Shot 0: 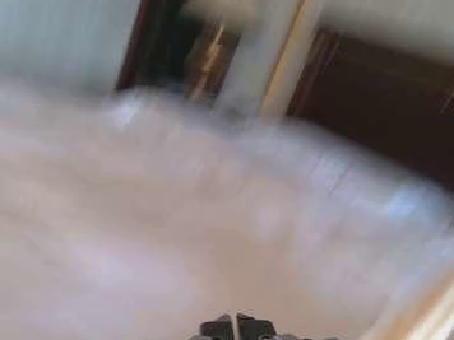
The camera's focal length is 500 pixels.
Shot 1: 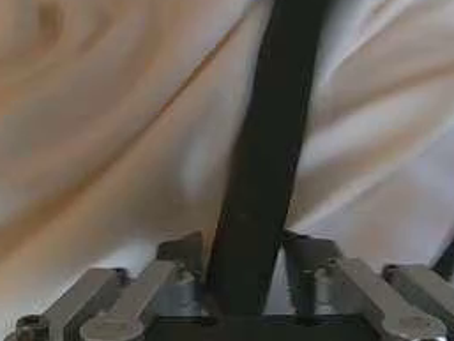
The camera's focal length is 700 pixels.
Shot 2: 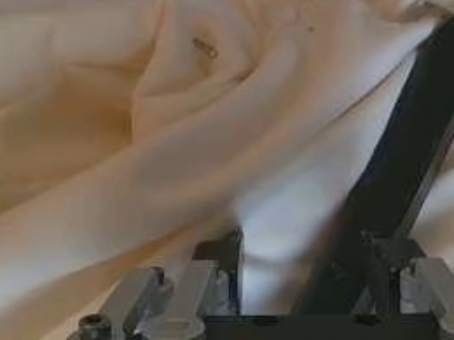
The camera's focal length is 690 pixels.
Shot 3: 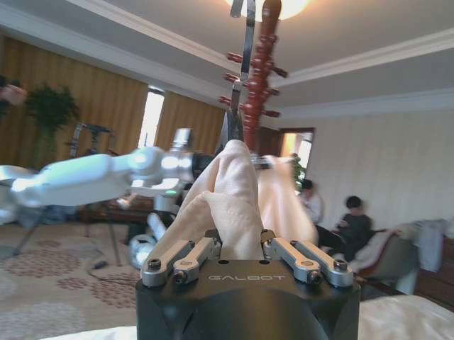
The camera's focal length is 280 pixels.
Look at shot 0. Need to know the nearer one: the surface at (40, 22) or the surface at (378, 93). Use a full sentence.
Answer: Between the surface at (378, 93) and the surface at (40, 22), the nearer to the camera turns out to be the surface at (378, 93).
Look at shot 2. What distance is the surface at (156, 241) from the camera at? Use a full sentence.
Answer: Along the camera's viewing axis, the surface at (156, 241) is 22 cm out.
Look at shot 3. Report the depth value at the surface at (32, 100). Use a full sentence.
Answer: From the lens, the surface at (32, 100) is about 371 cm away.
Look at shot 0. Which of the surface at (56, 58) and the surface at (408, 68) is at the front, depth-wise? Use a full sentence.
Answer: In the comparison between the surface at (56, 58) and the surface at (408, 68), the closer to the camera is the surface at (408, 68).
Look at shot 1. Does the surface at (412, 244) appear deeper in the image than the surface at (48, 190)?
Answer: Yes.
